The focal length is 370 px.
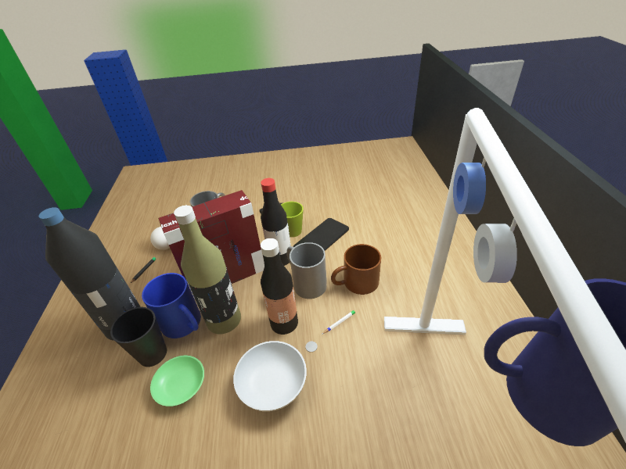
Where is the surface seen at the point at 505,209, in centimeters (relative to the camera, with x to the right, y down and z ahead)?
(43.1, -5.7, 81.6)

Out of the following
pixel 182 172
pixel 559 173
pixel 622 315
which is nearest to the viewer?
pixel 622 315

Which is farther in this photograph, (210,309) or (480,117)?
(210,309)

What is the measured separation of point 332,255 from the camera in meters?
0.93

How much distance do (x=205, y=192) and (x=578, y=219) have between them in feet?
2.73

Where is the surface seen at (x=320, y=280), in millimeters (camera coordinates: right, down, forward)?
(16, 100, 800)

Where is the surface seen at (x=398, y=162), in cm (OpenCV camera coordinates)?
(29.1, -24.3, 124.0)

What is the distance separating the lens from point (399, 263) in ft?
2.94

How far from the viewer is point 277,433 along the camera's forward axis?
619 millimetres

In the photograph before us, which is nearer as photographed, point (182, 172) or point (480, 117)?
point (480, 117)

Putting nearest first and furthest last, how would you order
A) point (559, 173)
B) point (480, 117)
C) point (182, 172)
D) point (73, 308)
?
point (480, 117) < point (559, 173) < point (73, 308) < point (182, 172)

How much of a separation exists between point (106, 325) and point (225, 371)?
264mm

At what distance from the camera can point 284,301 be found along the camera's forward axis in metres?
0.69

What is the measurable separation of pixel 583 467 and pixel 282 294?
54.1cm

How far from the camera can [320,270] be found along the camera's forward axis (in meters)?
0.78

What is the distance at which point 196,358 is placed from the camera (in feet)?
2.33

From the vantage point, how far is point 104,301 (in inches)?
27.56

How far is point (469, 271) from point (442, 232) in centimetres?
34.3

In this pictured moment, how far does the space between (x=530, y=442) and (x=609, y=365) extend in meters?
0.50

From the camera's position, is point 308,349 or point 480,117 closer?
point 480,117

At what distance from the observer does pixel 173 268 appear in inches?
36.52

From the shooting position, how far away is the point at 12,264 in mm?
2240

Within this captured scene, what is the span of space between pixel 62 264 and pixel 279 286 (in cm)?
37.0
